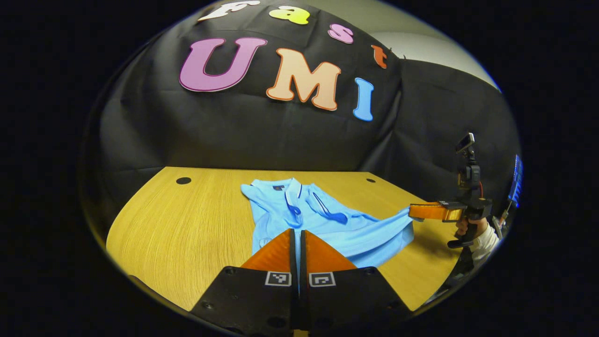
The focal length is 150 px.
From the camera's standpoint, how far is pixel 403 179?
2.689 ft

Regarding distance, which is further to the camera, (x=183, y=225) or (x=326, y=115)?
(x=326, y=115)

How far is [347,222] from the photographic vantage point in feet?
1.09

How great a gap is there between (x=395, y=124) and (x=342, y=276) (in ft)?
3.51

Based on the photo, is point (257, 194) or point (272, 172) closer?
point (257, 194)

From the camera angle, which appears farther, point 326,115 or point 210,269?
point 326,115

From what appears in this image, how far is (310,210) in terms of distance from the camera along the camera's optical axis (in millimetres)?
374

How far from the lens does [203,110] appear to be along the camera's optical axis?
43.1cm

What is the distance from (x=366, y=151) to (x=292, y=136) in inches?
18.00

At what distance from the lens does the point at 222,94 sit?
1.414ft

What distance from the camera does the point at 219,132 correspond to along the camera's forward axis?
1.628 ft

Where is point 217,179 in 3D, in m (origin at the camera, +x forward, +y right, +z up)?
(0.466, -0.284, -0.029)

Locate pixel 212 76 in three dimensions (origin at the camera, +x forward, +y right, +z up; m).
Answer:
(0.374, -0.321, 0.400)

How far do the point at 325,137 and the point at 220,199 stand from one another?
528 millimetres

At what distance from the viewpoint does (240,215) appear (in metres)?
0.31

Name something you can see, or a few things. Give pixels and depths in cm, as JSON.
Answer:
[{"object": "shirt", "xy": [323, 220], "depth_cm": 33.6}, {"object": "worktop", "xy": [186, 229], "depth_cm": 21.4}]

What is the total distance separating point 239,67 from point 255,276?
2.110 ft

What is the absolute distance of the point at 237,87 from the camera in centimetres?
44.1
